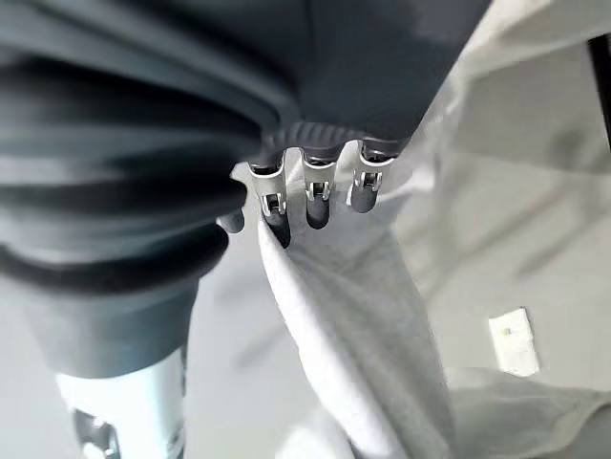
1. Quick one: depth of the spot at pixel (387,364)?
About 5.6 in
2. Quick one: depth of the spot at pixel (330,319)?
About 5.0 in
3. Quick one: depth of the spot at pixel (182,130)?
About 2.2 in
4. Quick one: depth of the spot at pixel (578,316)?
About 27.1 in
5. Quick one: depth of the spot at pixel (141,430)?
About 4.2 in
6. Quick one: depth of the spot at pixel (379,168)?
About 4.7 in
